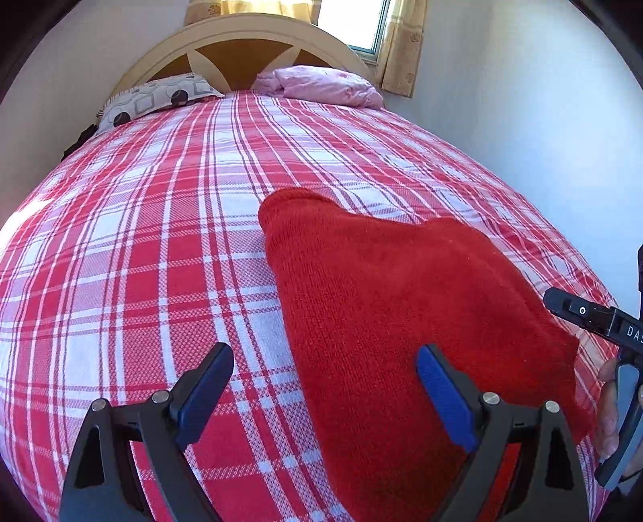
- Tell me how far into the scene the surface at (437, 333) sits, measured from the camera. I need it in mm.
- 128 millimetres or so.
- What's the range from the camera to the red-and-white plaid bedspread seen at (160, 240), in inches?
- Around 7.8 inches.
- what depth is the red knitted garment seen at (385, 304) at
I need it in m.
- Approximately 0.137 metres.
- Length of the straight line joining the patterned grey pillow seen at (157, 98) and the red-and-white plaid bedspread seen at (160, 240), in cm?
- Close to 101.6 centimetres.
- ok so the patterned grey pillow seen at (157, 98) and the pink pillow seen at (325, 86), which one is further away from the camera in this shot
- The pink pillow, it's more distant.
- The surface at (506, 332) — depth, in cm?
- Maybe 13.1 centimetres.
